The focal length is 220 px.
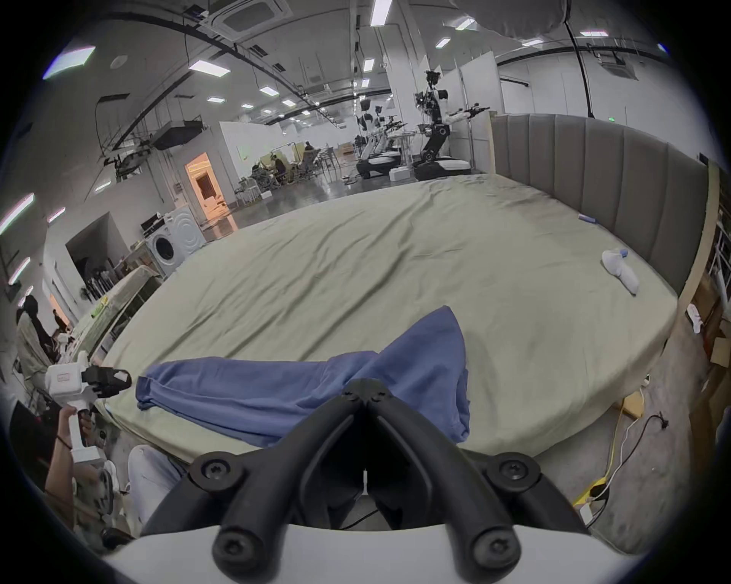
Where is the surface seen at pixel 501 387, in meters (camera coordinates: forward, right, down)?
(0.209, 0.163, 0.113)

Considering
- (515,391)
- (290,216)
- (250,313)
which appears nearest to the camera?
(515,391)

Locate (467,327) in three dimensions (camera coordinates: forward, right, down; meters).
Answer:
(0.291, 0.148, 0.050)

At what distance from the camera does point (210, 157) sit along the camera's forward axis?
16.860 feet

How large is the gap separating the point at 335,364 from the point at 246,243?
827 mm

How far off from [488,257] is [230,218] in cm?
608.7

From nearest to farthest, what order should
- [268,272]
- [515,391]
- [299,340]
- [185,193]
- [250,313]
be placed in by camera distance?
1. [515,391]
2. [299,340]
3. [250,313]
4. [268,272]
5. [185,193]

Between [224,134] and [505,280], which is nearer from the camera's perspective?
[505,280]

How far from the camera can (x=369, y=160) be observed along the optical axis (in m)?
3.570

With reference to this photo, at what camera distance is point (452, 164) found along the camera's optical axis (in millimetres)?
2155

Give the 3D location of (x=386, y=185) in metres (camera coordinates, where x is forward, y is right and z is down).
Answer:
(3.132, 0.335, -1.690)

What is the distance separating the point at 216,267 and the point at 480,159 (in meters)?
3.594

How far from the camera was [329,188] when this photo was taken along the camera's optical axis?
400.1 cm

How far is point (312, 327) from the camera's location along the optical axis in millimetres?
357

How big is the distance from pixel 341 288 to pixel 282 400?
0.786 feet

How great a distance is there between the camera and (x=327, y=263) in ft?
1.705

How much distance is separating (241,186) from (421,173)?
6.083 meters

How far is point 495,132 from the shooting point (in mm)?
803

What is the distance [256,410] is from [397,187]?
3.611ft

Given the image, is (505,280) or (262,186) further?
(262,186)

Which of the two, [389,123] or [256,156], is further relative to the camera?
[256,156]

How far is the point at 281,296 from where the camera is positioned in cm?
45.0

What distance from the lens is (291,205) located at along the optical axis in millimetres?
3677
